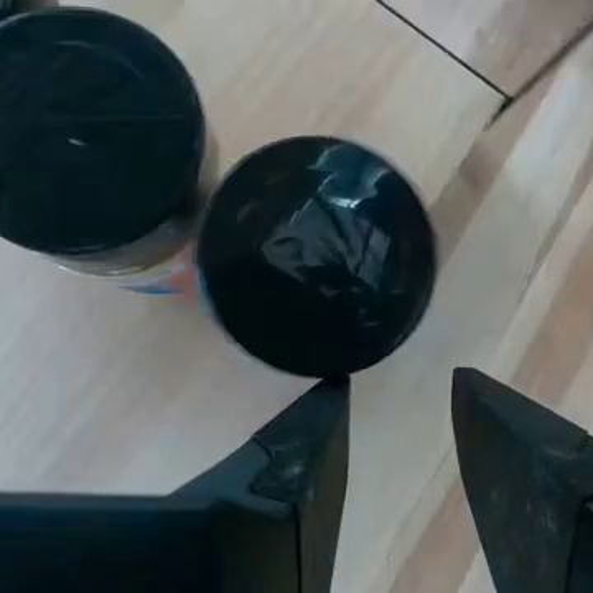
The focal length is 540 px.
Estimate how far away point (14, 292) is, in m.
0.191
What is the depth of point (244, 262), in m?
0.096
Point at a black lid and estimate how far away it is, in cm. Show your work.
Position in the image: (318, 254)
Opposite edges: (231, 170), (402, 341)
Span in pixels = √((402 - 231)² + (341 - 170)²) = 242 px
Real span ≈ 4.4 cm
Depth = focal length × real span / span in pixels = 540 × 4.4 / 242 = 9.8 cm
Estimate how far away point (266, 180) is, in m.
0.096
